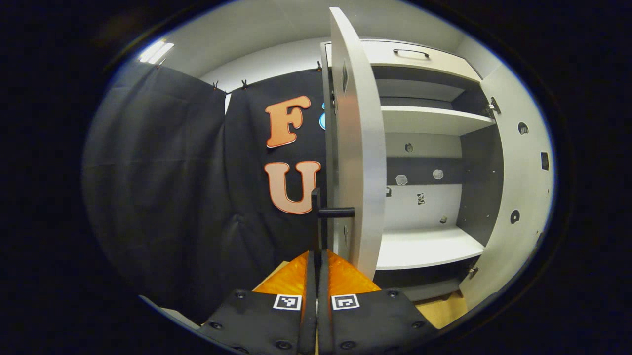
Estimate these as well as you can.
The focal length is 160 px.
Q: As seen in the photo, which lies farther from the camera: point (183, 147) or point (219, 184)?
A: point (219, 184)
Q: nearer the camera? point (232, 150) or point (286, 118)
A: point (286, 118)
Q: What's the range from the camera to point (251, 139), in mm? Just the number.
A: 640
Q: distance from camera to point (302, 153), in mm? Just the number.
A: 558
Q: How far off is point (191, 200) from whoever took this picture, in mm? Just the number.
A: 544
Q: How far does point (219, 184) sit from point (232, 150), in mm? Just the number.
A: 202
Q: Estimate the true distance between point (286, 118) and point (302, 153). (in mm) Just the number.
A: 176
